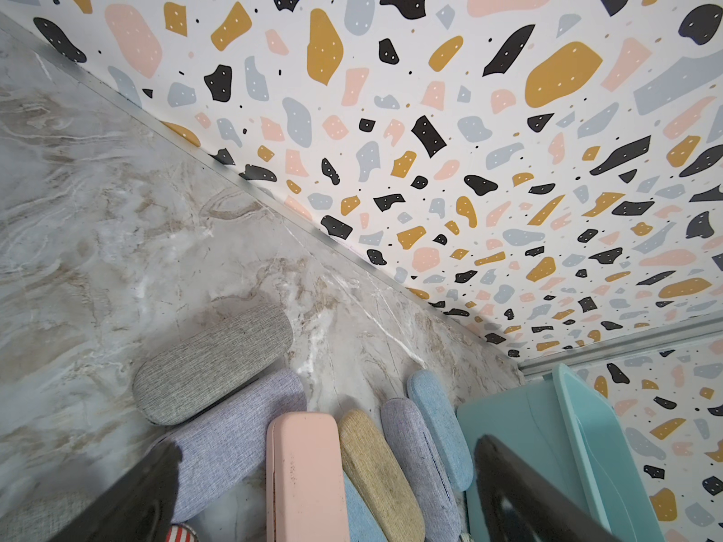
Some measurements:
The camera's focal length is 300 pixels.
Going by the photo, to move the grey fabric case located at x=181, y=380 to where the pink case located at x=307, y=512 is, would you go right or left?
right
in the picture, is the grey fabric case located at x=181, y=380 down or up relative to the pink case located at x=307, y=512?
up
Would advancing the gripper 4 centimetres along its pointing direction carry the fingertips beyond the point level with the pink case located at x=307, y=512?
no
